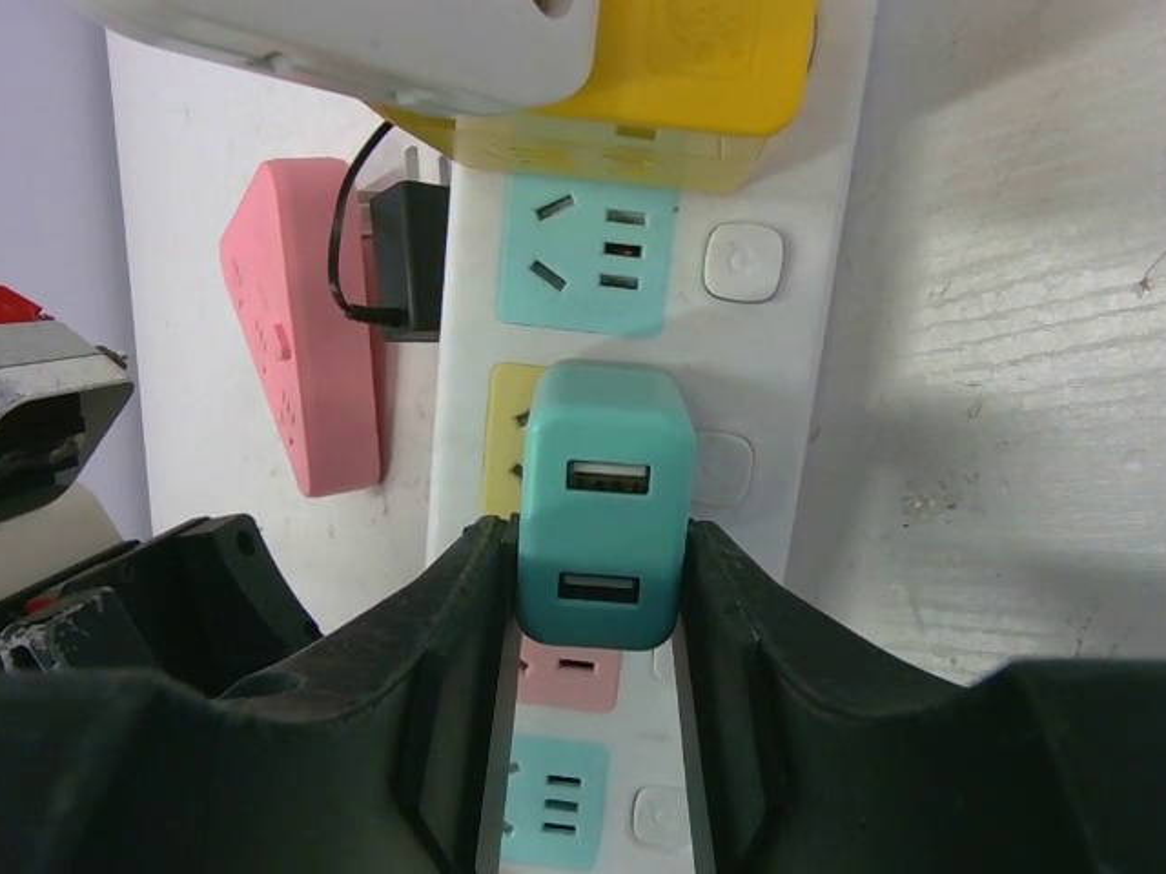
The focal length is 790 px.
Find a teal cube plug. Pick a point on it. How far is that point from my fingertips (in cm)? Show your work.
Where the fingertips would meet: at (595, 533), depth: about 14.9 cm
Teal cube plug: at (609, 428), depth: about 12.4 cm
Forward = object depth - fingertip depth = 12.4 - 14.9 = -2.5 cm
Right of the fingertips: about 0.3 cm
Down from the fingertips: about -1.9 cm
Straight-line distance = sqrt(forward^2 + right^2 + down^2) = sqrt((-2.5)^2 + 0.3^2 + (-1.9)^2) = 3.2 cm
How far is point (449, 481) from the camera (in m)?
0.16
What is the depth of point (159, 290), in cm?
59.3
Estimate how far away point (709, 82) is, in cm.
11.1
